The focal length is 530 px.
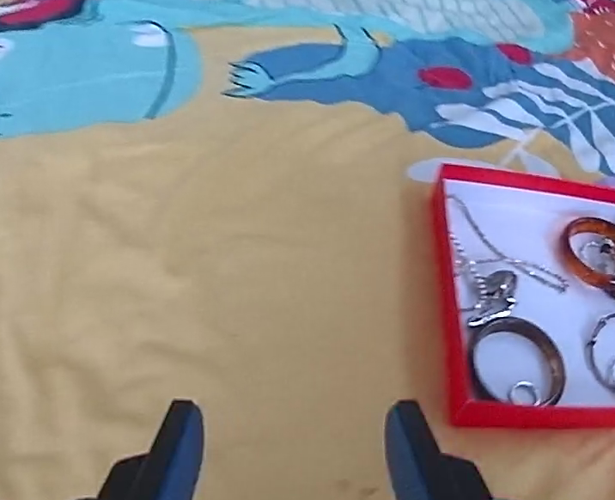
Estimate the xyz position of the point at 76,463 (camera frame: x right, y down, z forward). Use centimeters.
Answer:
(-13.4, 12.3, 26.8)

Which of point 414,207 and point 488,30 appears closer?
point 414,207

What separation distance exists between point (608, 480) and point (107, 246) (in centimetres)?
38.7

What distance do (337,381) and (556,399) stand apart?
0.485 feet

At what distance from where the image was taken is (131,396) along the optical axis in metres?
0.30

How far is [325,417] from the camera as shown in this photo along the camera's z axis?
11.82 inches

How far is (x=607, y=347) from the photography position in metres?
0.34

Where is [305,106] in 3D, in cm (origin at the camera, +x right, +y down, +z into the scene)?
(-0.2, -14.0, 50.2)

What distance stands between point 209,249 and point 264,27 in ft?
1.20

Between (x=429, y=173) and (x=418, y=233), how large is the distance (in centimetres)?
7.2

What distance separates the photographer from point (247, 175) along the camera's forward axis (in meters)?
0.43

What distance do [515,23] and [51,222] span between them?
0.68m

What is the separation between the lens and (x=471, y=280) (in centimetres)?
37.6

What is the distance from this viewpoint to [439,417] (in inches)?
11.99

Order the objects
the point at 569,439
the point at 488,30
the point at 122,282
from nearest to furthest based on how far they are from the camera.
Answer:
the point at 569,439 → the point at 122,282 → the point at 488,30

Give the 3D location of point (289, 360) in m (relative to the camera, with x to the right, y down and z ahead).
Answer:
(-0.011, 0.069, 0.325)

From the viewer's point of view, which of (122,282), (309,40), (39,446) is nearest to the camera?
(39,446)

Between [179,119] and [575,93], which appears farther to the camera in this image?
[575,93]

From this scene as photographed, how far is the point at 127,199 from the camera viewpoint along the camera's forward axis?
1.337ft

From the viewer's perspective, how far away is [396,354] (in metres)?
0.33

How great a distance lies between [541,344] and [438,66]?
369 millimetres

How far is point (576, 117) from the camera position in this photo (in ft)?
1.75

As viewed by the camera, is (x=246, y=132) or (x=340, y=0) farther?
(x=340, y=0)
